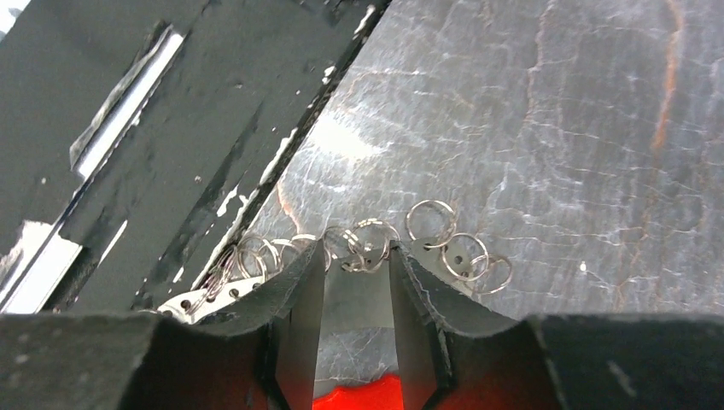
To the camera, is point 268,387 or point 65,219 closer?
point 268,387

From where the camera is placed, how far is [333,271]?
0.172 metres

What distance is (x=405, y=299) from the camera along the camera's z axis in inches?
3.81

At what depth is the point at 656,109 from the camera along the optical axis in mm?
205

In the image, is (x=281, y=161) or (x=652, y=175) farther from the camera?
(x=652, y=175)

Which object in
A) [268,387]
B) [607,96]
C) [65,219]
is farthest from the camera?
[607,96]

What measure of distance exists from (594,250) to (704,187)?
3.21 inches

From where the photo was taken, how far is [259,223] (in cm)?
16.6

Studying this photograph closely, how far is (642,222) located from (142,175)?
0.838 ft

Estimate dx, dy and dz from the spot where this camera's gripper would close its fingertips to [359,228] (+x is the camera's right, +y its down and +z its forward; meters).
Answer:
(0.001, -0.006, 0.025)

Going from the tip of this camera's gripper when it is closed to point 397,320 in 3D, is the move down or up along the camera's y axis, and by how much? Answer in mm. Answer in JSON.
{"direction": "down", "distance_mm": 20}

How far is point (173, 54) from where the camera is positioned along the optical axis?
0.508ft

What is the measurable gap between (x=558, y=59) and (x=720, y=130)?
0.112 metres

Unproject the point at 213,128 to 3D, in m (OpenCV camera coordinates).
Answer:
(-0.064, -0.034, 0.160)

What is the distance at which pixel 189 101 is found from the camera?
0.516ft

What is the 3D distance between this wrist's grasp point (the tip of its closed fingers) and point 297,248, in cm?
3.4

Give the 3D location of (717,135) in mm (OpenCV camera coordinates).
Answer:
(208, -41, 213)

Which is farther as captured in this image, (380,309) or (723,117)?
(723,117)

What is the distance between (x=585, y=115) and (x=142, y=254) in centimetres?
22.8

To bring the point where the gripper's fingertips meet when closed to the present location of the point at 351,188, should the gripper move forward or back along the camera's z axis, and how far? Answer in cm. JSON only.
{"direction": "forward", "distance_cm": 2.4}

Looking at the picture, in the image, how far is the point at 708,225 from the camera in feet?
0.697

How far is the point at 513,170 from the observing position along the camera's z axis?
0.189 metres

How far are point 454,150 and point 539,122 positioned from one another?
0.050 m

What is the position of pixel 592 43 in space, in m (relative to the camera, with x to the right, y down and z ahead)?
(0.126, -0.088, 0.198)

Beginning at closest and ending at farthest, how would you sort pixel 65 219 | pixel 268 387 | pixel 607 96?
pixel 268 387 < pixel 65 219 < pixel 607 96

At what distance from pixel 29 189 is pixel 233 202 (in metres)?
0.078

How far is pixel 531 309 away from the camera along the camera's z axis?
19.1cm
